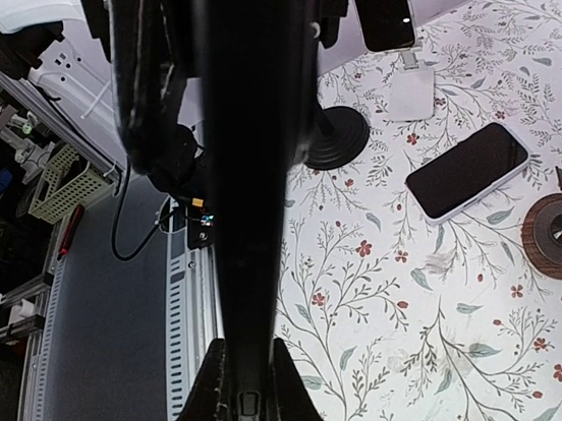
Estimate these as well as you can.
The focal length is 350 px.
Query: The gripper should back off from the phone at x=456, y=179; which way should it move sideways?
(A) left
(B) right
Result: (A)
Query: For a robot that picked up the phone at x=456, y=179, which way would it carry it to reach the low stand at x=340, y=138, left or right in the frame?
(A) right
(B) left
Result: (B)
